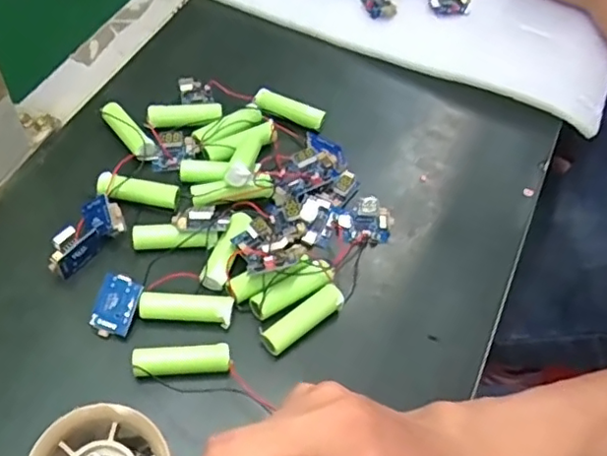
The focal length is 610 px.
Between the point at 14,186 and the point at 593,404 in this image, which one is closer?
the point at 593,404

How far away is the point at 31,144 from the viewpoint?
1.267 feet

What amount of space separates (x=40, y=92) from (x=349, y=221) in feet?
0.780

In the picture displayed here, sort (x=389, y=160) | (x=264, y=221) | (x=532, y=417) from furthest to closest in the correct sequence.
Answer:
(x=389, y=160) > (x=264, y=221) > (x=532, y=417)

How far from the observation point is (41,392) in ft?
0.980

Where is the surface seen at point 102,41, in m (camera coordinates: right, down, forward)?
(-0.156, -0.144, 0.463)

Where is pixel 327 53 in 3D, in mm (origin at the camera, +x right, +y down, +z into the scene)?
(17, -134, 476)

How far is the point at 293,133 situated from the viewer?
16.50 inches

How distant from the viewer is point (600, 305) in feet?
1.811

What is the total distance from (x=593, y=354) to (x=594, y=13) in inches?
11.98

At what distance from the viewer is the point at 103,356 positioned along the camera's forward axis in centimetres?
31.2

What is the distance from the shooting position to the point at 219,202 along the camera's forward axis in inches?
14.15

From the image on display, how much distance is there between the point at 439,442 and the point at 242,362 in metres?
0.114

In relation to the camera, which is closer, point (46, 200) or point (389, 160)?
point (46, 200)

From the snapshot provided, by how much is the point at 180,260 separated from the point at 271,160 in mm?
88

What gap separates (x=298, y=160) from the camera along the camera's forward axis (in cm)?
37.4

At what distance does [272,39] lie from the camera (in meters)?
0.482

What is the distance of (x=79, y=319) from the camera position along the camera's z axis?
0.319 metres

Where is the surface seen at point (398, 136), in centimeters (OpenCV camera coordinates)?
(6.6, -6.3, 43.2)

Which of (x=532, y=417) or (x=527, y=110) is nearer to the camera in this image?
(x=532, y=417)

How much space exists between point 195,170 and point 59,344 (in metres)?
0.133

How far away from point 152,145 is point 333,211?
0.121 metres

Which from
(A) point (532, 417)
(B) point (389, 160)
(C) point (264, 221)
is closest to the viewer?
(A) point (532, 417)
